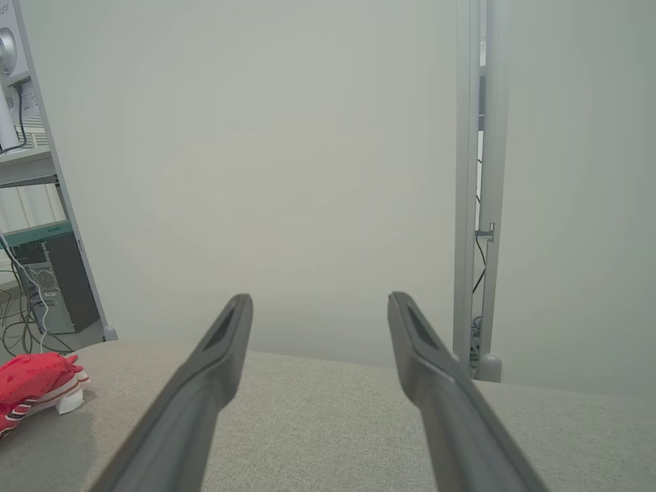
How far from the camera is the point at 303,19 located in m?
0.598

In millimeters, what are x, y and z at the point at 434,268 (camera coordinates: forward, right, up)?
(625, 194, -43)

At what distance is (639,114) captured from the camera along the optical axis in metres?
0.487

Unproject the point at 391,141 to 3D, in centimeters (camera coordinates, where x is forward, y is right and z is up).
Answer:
(59.9, 10.9, 17.8)

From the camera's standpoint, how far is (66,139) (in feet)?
2.691

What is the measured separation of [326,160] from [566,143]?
1.244 ft

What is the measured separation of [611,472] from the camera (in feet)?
0.794

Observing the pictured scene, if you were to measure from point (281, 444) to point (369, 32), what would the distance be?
60.6 centimetres

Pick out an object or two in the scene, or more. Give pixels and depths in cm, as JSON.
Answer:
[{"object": "computer tower", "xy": [52, 288], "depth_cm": 142.3}, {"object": "monitor", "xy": [1, 41], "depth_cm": 105.7}]

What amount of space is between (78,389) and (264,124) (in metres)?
0.524

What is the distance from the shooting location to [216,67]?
0.663 m

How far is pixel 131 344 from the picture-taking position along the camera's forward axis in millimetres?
562

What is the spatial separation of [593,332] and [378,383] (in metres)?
0.432

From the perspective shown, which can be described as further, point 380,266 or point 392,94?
point 380,266

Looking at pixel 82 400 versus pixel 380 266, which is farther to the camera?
pixel 380 266

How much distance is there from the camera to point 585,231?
1.777ft

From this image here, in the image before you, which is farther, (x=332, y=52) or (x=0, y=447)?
(x=332, y=52)

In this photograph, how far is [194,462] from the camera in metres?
0.060
